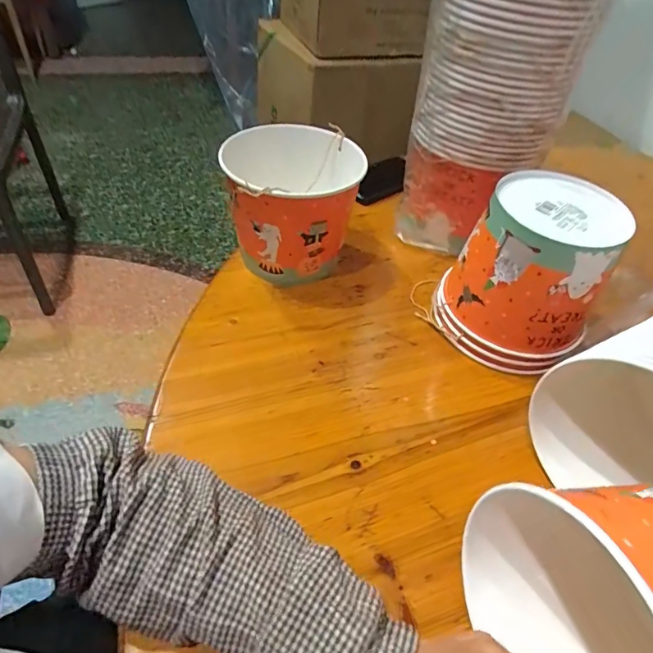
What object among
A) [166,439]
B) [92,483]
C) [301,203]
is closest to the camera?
[92,483]

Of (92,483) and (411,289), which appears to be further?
(411,289)

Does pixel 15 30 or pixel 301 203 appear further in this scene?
pixel 15 30

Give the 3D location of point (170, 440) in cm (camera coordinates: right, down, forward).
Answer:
(-14.0, 10.2, 41.6)

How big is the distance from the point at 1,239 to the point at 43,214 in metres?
0.216

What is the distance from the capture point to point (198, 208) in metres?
1.939

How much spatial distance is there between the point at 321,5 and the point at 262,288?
1.340 metres

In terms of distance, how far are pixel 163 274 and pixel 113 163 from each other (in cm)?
72.0

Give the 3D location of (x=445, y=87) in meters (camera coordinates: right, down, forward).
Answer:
(0.135, -0.270, 0.526)

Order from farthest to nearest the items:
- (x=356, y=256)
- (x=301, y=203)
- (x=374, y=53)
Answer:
(x=374, y=53)
(x=356, y=256)
(x=301, y=203)

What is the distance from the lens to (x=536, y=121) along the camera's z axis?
51.4 cm

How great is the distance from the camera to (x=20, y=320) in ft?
4.622

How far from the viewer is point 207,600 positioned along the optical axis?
28.4 centimetres

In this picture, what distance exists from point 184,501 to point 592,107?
1.907m

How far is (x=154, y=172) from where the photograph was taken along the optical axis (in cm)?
218.6

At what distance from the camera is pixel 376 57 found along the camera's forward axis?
1.564 meters

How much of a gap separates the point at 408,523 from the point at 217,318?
0.289m

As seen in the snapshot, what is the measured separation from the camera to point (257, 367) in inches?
18.91

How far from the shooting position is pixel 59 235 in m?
1.688

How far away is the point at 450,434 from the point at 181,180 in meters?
2.078

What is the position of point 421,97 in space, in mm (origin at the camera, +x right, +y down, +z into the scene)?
(116, -280, 568)

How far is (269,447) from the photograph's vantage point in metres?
0.421
